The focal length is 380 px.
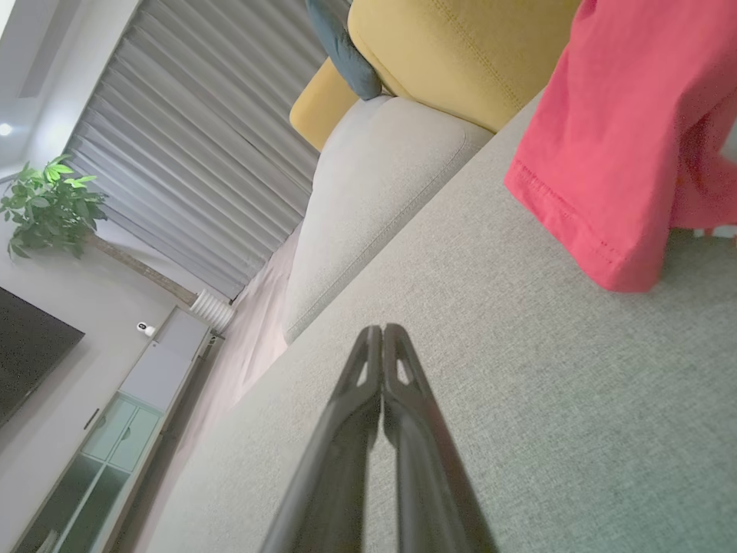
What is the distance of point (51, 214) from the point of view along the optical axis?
296.0 cm

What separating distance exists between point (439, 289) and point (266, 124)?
376.7 cm

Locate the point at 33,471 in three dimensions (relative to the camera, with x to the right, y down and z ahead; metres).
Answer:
(-1.854, 1.071, 1.981)

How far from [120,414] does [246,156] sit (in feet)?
8.263

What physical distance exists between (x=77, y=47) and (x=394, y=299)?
4268mm

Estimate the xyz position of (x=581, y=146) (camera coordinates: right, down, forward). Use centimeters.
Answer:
(11.5, -7.0, 20.5)

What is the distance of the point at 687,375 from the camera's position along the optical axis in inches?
5.42

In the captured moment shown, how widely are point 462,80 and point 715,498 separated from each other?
601mm

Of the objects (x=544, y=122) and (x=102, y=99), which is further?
(x=102, y=99)

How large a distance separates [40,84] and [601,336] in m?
4.558

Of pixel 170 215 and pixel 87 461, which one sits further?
pixel 170 215

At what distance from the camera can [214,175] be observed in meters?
3.816

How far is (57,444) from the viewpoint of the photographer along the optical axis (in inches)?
85.17

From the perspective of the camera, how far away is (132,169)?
375.3 cm

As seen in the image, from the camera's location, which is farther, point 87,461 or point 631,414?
point 87,461

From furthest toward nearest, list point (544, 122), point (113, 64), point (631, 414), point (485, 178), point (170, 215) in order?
point (170, 215)
point (113, 64)
point (485, 178)
point (544, 122)
point (631, 414)

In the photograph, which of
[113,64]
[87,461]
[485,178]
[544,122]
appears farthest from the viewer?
[113,64]

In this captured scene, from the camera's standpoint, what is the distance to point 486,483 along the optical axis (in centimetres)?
17.3

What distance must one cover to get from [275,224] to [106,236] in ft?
5.282

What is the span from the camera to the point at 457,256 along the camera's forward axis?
0.993ft

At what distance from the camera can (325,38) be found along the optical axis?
1.749 m

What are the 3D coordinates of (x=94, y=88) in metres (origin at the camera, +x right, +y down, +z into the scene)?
(-2.390, -1.635, 3.404)

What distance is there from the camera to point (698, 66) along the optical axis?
0.119 meters
